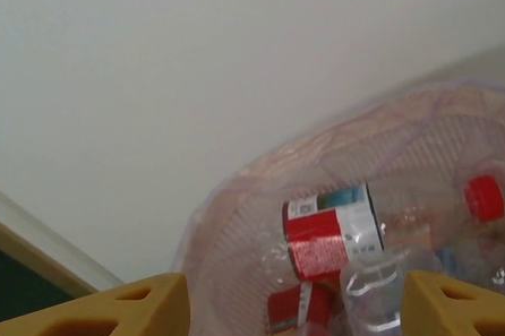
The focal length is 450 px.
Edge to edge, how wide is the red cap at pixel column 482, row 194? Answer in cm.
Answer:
2.4 cm
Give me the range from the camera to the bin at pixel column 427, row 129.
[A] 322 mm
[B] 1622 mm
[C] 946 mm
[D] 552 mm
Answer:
[A] 322 mm
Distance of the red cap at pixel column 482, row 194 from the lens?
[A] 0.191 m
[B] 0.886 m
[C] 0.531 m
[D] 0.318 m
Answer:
[D] 0.318 m
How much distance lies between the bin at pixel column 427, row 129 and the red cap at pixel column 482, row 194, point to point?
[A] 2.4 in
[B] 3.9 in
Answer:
[A] 2.4 in
